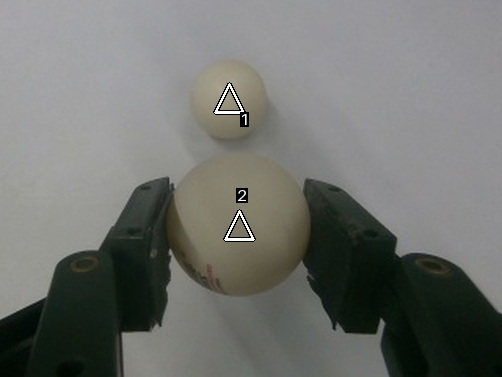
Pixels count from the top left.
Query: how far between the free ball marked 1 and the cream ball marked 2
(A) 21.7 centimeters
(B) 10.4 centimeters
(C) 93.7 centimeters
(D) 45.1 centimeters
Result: B
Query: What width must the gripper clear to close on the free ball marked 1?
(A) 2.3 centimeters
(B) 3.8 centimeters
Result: B
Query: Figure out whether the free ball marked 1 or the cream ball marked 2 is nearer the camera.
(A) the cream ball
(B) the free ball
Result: A
